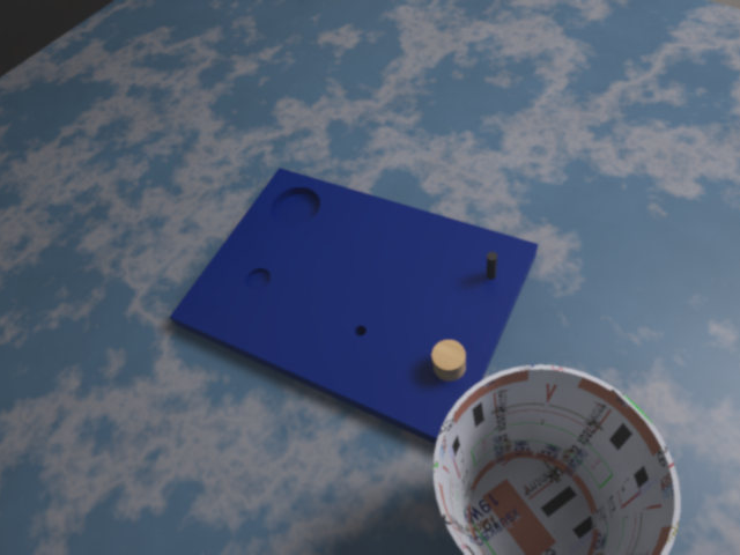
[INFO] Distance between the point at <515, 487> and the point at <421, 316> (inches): 4
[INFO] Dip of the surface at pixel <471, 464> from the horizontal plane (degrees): 82
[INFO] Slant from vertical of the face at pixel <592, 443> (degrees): 8
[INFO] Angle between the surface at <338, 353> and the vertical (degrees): 90
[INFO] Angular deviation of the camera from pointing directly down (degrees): 34
